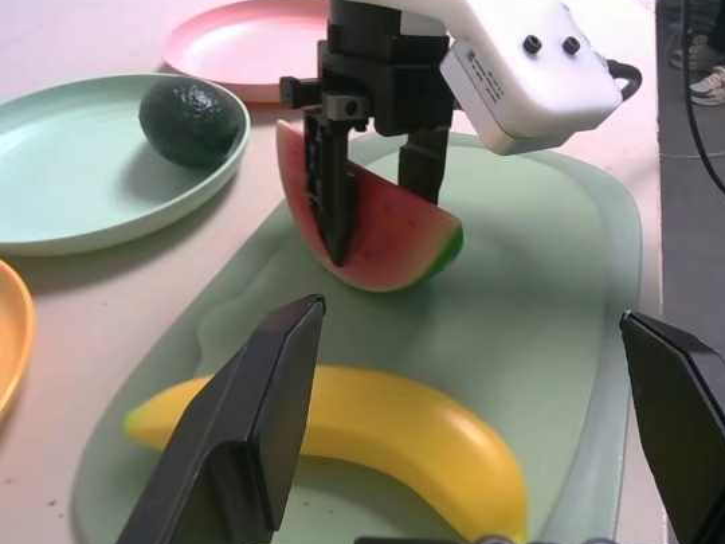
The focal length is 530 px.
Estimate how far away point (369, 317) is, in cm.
27.2
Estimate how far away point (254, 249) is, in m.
0.309
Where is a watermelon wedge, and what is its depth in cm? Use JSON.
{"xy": [369, 218], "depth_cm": 25.6}
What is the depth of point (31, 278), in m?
0.291
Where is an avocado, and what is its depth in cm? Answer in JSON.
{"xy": [189, 120], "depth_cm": 32.4}
